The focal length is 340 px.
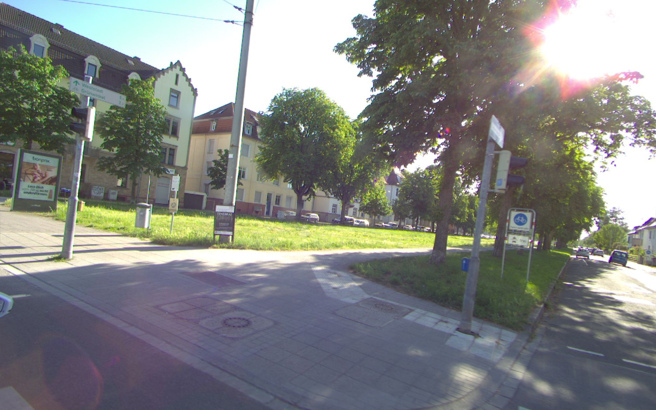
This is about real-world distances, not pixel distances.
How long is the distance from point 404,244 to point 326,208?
47.7 m

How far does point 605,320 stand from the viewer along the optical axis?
7752 millimetres

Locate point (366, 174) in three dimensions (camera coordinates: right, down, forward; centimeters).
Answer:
(472, -495, 4355)

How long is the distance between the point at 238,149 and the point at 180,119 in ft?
122

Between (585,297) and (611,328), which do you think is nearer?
(611,328)

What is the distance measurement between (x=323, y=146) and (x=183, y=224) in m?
23.3

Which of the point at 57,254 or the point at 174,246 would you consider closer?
the point at 57,254

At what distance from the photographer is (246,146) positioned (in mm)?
51755

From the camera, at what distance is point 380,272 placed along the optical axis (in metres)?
8.65

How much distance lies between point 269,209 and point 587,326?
52375mm

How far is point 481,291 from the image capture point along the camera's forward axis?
7285 millimetres

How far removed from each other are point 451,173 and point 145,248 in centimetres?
962

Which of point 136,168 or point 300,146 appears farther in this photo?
point 300,146

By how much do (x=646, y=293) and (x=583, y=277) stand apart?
4.11 metres

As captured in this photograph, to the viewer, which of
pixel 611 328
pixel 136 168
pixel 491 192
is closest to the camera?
pixel 491 192

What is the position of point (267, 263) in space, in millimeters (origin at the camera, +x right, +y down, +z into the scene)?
(-1578, 1220, 8576)

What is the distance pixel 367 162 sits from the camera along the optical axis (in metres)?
13.4

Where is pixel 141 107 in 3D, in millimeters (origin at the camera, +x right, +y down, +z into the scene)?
(-14426, -7853, 25844)

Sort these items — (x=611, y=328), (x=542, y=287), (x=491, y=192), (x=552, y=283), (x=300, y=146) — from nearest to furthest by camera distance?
(x=491, y=192)
(x=611, y=328)
(x=542, y=287)
(x=552, y=283)
(x=300, y=146)

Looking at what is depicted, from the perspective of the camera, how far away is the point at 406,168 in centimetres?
946

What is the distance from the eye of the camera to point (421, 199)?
71176 millimetres

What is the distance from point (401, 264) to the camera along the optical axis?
1073cm

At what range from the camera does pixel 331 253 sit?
40.0ft
